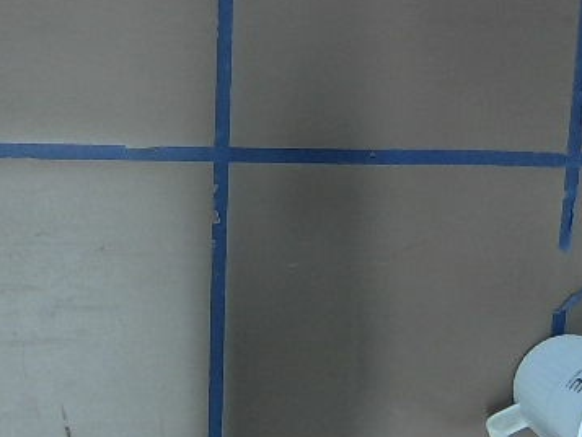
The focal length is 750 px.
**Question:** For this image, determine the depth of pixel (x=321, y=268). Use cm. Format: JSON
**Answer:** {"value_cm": 52.0}

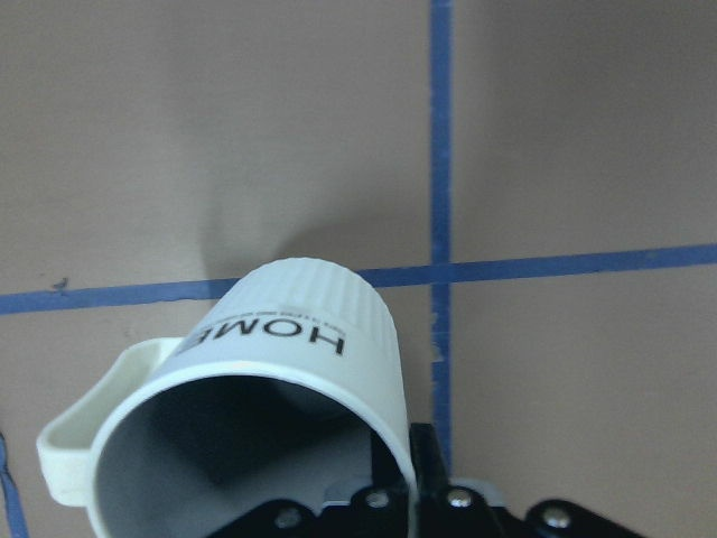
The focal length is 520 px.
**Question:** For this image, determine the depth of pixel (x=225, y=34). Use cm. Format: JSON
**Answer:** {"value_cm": 24.3}

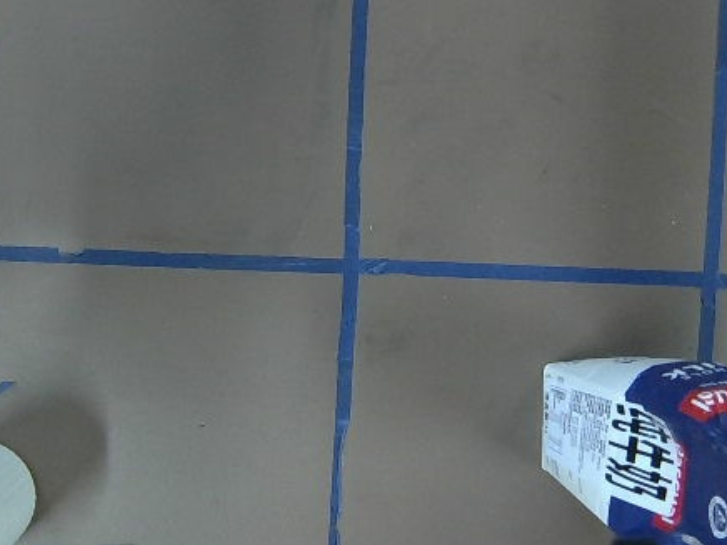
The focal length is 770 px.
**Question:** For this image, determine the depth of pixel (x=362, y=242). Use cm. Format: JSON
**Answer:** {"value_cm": 50.4}

